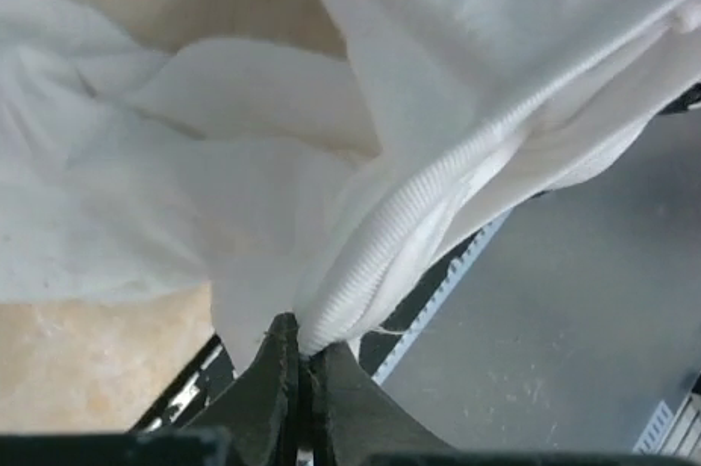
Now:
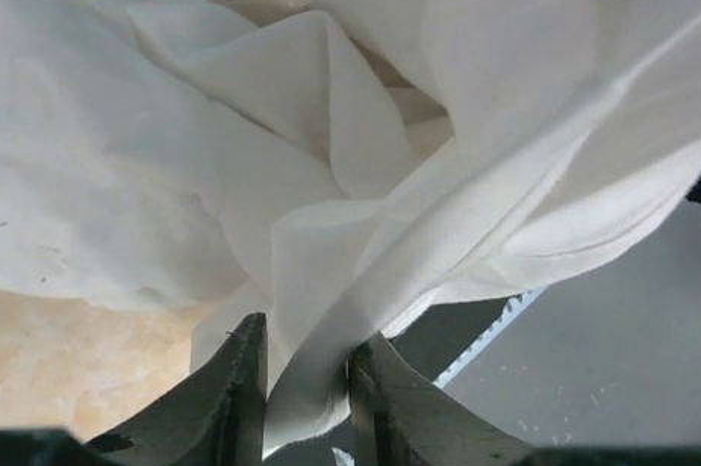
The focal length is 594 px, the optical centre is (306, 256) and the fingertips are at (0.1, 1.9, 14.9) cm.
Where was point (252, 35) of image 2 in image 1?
[170, 63]
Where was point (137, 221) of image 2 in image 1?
[114, 226]
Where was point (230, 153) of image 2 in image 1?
[175, 156]
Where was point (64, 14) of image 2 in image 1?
[29, 76]
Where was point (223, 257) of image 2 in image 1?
[189, 248]
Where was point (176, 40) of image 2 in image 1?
[115, 81]
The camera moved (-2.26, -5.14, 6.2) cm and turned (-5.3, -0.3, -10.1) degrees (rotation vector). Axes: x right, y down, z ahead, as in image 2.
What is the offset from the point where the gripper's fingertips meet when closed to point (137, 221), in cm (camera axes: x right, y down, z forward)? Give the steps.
Match in image 1: (114, 226)
Lens distortion: small
Without the rotation = (114, 226) rotated by (5.3, 0.3, 10.1) degrees = (128, 137)
Parallax in y = 137 - 221 = -84 px
Pixels from centre = 137 - 256 = -119 px
Depth = (focal length * move down - pixels from centre * move ahead) / parallax = (594 * (-5.14) - (-119) * 6.2) / (-84) = (-3053.16 - (-737.8)) / (-84) = -2315.36 / (-84) = 27.6 cm
Right of the camera = (x - centre x) * depth / focal length = (137 - 306) * 27.6 / 594 = -7.9 cm
Down from the camera = (y - centre y) * depth / focal length = (221 - 256) * 27.6 / 594 = -1.6 cm
Offset = (right, down, depth) - fingertips = (-7.9, -1.6, 27.6) - (0.1, 1.9, 14.9) = (-8.0, -3.5, 12.7) cm
Between the fingers? no
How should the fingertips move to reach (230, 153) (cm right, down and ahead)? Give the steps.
Match in image 1: (175, 156)
Lens distortion: small
Without the rotation = (175, 156) rotated by (5.3, 0.3, 10.1) degrees = (200, 77)
Parallax in y = 77 - 153 = -76 px
Pixels from centre = 77 - 256 = -179 px
Depth = (focal length * move down - pixels from centre * move ahead) / parallax = (594 * (-5.14) - (-179) * 6.2) / (-76) = (-3053.16 - (-1109.8)) / (-76) = -1943.36 / (-76) = 25.6 cm
Right of the camera = (x - centre x) * depth / focal length = (230 - 306) * 25.6 / 594 = -3.3 cm
Down from the camera = (y - centre y) * depth / focal length = (153 - 256) * 25.6 / 594 = -4.4 cm
Offset = (right, down, depth) - fingertips = (-3.3, -4.4, 25.6) - (0.1, 1.9, 14.9) = (-3.4, -6.3, 10.7) cm
Between the fingers? no
